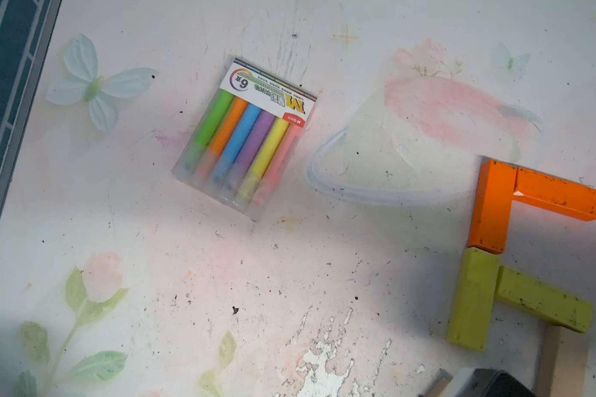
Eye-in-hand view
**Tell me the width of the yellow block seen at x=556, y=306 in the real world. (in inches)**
Roughly 1.3 in.

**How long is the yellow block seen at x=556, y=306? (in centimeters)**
Roughly 9.5 cm.

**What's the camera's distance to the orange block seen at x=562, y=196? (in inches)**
Roughly 11.9 in.

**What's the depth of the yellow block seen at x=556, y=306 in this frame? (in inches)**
Roughly 11.1 in.

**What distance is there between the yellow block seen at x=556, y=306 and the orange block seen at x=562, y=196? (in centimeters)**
Roughly 10.7 cm.

